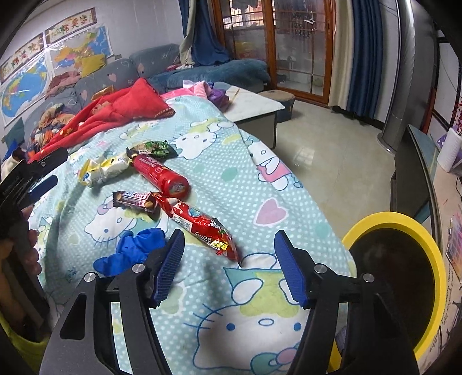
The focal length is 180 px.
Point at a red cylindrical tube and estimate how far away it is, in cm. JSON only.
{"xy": [172, 184], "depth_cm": 18.4}
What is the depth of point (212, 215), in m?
0.171
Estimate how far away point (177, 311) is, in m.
0.113
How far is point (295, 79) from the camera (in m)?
1.861
